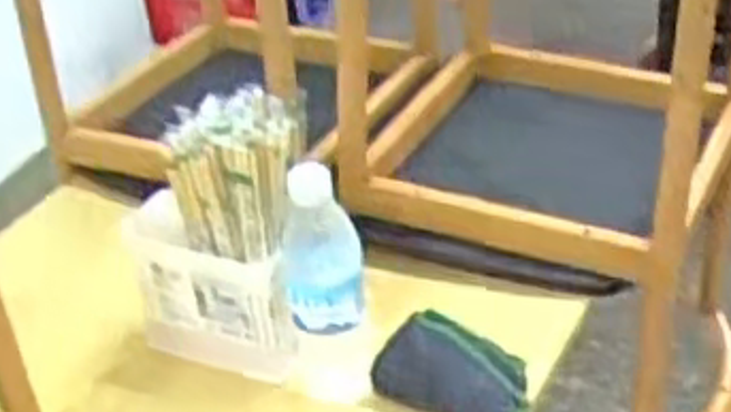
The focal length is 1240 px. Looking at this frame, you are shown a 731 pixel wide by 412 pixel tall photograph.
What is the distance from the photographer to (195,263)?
3.206 ft

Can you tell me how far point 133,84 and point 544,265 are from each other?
0.582m

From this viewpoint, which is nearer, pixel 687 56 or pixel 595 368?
pixel 687 56

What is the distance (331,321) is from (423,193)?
209mm

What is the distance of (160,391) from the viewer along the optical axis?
39.17 inches

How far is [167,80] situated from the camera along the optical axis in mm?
1437

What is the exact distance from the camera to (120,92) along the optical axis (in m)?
1.446

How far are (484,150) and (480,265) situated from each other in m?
0.227

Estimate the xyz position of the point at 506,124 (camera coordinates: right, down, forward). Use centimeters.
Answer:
(15.0, -8.6, 132.3)

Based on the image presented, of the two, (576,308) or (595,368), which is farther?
(595,368)

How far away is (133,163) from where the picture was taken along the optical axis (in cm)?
123.8

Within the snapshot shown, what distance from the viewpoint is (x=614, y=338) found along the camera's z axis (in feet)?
6.606

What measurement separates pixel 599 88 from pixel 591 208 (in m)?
0.139

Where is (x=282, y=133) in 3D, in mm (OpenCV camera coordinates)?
(-63, -55, 935)

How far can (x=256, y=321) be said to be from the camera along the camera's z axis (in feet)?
3.283

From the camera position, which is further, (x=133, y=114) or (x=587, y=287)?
(x=133, y=114)

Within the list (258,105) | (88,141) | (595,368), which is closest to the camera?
(258,105)

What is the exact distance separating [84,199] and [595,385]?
42.02 inches

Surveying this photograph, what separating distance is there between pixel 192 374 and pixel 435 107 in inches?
16.77

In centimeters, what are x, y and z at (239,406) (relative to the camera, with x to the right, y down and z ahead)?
(-9.9, 15.8, 98.4)

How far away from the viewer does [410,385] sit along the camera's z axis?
981mm

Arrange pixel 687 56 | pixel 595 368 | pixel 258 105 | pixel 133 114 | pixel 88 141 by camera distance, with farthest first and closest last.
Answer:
pixel 595 368, pixel 133 114, pixel 88 141, pixel 687 56, pixel 258 105

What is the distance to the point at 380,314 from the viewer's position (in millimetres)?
1106
